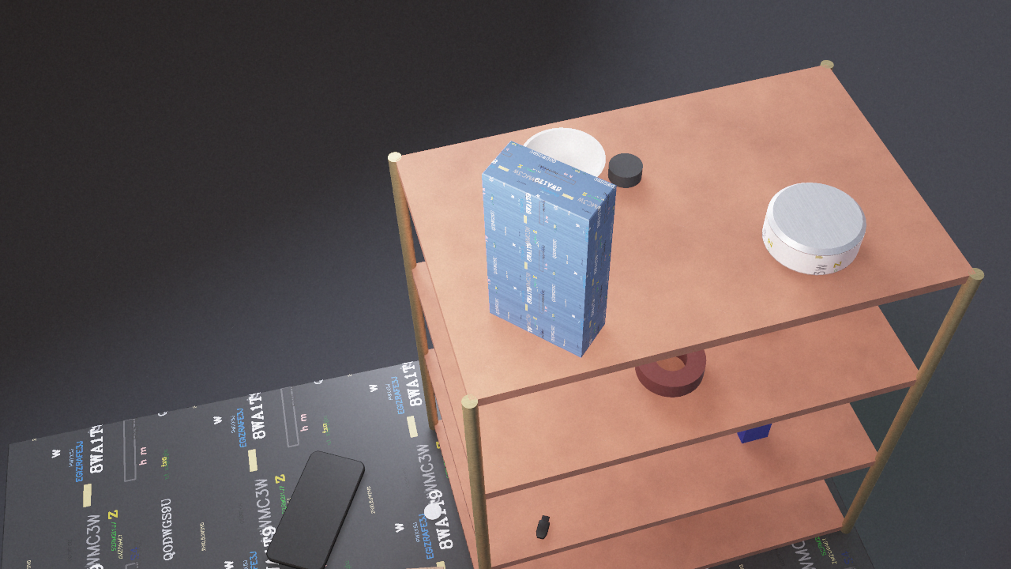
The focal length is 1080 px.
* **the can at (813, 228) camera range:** 930 millimeters
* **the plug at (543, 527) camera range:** 1154 millimeters
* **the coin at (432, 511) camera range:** 1364 millimeters
